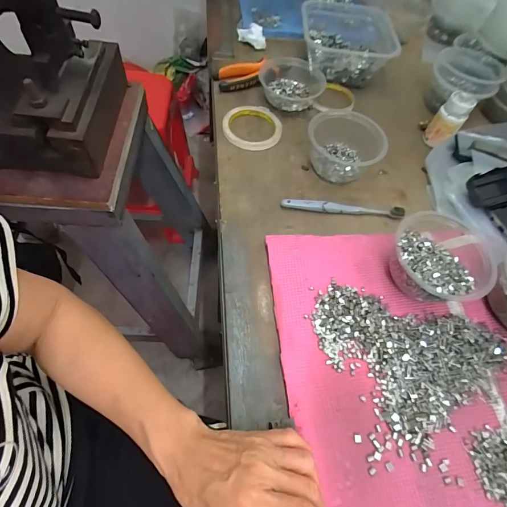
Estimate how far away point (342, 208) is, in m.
0.469
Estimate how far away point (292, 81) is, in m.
0.571
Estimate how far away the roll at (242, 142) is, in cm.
54.7
